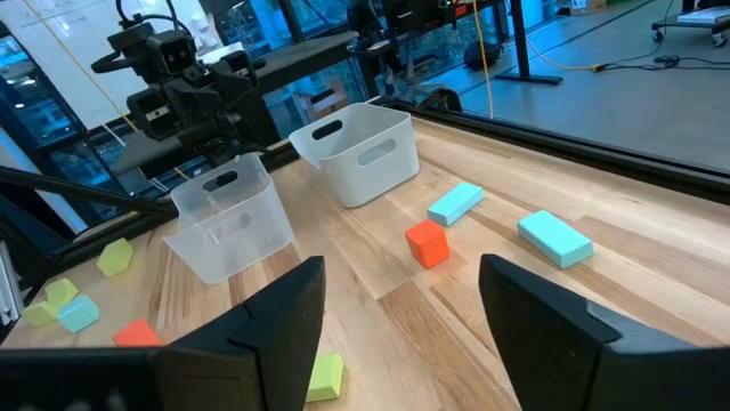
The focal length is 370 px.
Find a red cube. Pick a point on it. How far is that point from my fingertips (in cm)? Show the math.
Where the fingertips would meet: at (408, 269), depth ≈ 10.9 cm
Red cube: at (427, 242), depth ≈ 34.1 cm
Ahead = object depth - fingertip depth = 34.1 - 10.9 = 23.2 cm
Right of the fingertips ≈ 4.0 cm
Down from the fingertips ≈ 1.5 cm
Total distance = √(ahead² + right² + down²) = √(23.2² + 4.0² + 1.5²) = 23.6 cm
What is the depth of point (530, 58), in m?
3.831
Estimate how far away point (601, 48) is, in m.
3.438
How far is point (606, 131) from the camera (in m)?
2.208
